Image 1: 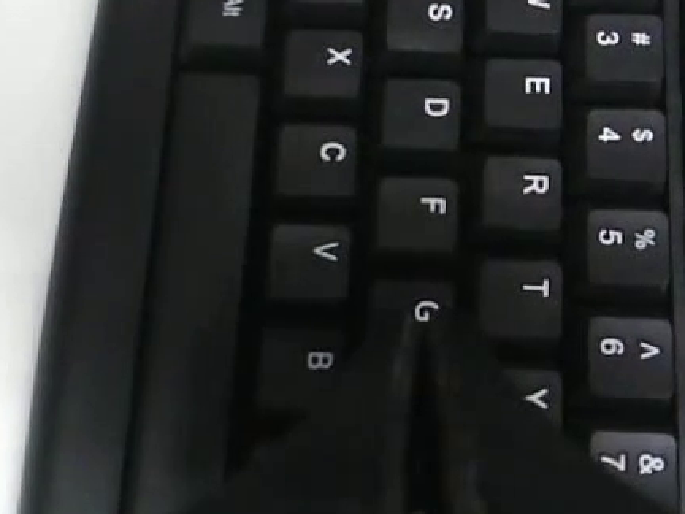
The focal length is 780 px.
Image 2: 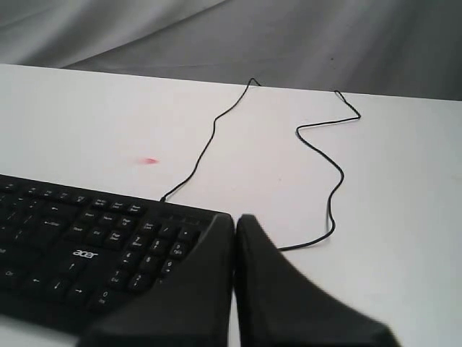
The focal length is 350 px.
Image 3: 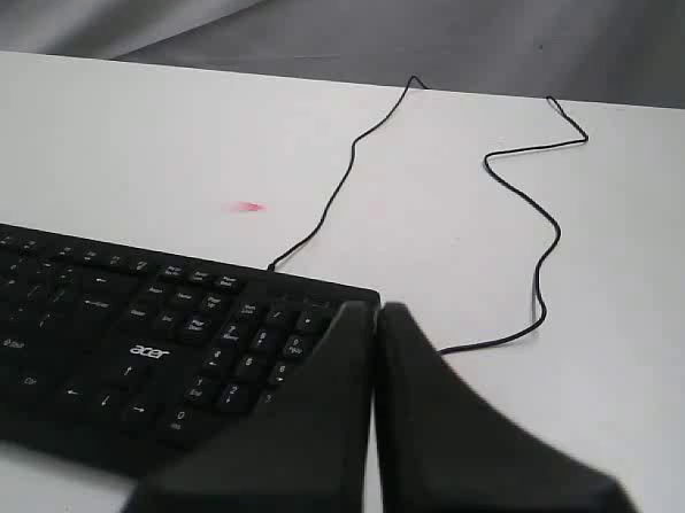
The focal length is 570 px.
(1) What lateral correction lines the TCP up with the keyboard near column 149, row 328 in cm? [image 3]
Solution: The lateral offset of the keyboard near column 149, row 328 from the gripper fingertips is 12 cm to the left.
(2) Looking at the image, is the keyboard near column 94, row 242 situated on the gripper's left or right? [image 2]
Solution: The side of the gripper that the keyboard near column 94, row 242 is on is the left.
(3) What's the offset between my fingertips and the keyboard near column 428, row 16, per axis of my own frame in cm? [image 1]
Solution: The gripper-frame move from the fingertips to the keyboard near column 428, row 16 is 0 cm to the right, 5 cm up and 5 cm forward.
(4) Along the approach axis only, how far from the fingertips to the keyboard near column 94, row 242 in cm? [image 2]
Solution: Looking down the gripper's axis, the fingertips are behind the keyboard near column 94, row 242 by 18 cm.
